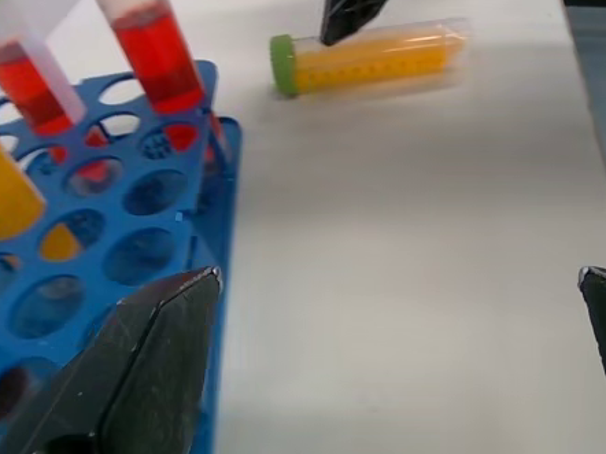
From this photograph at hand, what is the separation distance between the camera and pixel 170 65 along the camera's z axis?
26.1 cm

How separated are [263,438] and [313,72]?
214mm

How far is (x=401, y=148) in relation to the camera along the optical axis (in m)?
0.286

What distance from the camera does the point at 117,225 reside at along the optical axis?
0.220 meters

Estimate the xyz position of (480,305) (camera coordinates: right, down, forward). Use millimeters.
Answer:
(71, 31, 210)

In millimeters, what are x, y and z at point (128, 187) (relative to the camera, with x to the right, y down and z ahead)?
(-73, -16, 237)

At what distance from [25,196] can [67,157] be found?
0.134ft

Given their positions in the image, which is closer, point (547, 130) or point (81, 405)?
point (81, 405)

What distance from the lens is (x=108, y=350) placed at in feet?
0.227

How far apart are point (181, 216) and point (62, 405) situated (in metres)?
0.159

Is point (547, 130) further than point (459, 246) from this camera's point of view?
Yes

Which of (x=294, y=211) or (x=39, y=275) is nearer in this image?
(x=39, y=275)

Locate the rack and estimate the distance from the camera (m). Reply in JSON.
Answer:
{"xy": [82, 301], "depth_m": 0.197}

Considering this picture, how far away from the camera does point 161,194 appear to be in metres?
0.240

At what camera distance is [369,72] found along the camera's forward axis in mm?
323

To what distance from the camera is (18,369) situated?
188 millimetres

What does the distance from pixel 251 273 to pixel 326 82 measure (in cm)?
13.8

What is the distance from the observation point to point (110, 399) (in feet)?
0.204
